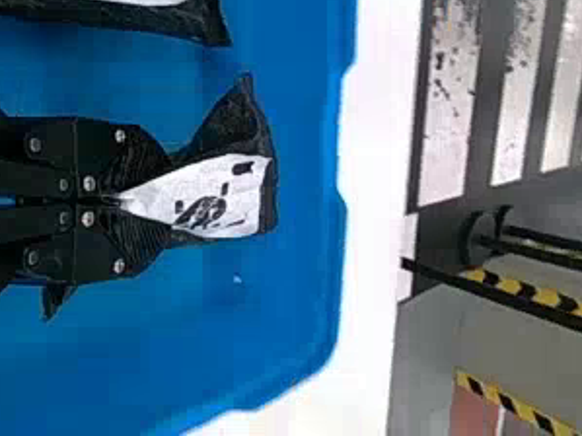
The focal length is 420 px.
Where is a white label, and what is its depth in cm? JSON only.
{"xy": [201, 197], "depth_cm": 17.7}
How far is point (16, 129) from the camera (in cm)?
13.6
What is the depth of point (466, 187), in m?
2.17
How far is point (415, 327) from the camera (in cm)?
210.3
